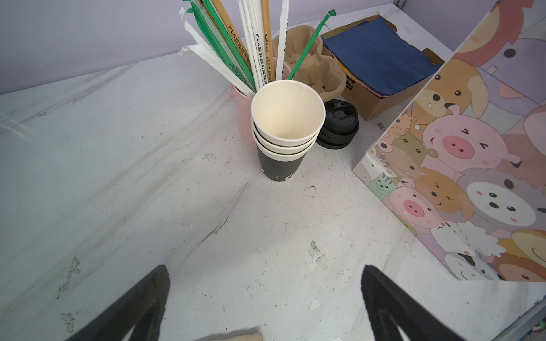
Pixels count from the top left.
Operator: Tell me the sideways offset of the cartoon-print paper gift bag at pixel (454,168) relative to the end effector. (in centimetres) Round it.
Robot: Right by 20 centimetres
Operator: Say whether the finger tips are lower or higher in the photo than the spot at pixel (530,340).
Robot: Higher
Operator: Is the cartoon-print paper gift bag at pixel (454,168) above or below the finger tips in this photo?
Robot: Above
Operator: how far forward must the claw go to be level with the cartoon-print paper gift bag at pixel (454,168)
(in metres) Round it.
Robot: 0.12 metres
